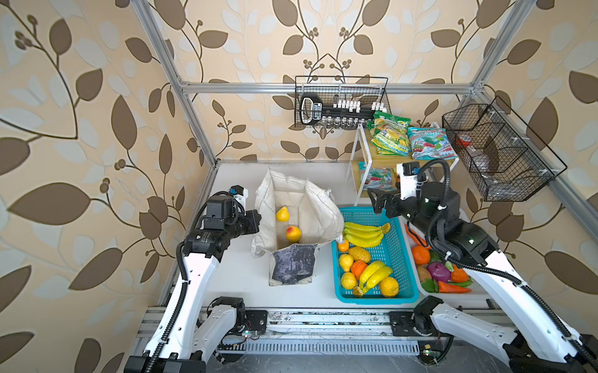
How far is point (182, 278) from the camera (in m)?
0.444
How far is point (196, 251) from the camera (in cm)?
49.2
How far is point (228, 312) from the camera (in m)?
0.619
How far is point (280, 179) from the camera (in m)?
0.820
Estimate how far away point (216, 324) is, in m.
0.562
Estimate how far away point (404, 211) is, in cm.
55.9
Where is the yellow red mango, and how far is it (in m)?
(293, 233), 0.897 m
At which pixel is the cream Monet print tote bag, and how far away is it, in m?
(316, 209), 0.840 m
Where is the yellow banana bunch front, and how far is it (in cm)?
(374, 273), 78.6 cm
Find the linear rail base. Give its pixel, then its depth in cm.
(235, 328), 69.0 cm
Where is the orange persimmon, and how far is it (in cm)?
(358, 267), 81.4 cm
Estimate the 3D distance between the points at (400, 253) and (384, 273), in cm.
10.1
